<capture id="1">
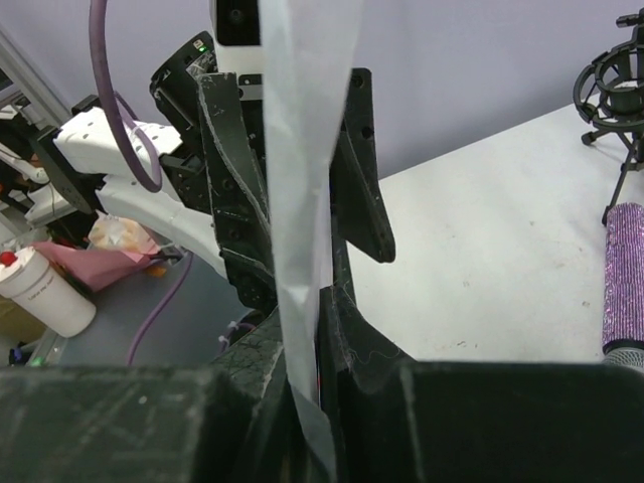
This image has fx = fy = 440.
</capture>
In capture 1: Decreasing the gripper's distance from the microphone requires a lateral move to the right.
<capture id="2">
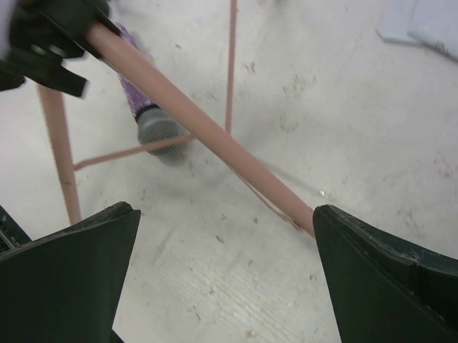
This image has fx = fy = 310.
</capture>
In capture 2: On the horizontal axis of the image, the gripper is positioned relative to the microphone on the right.
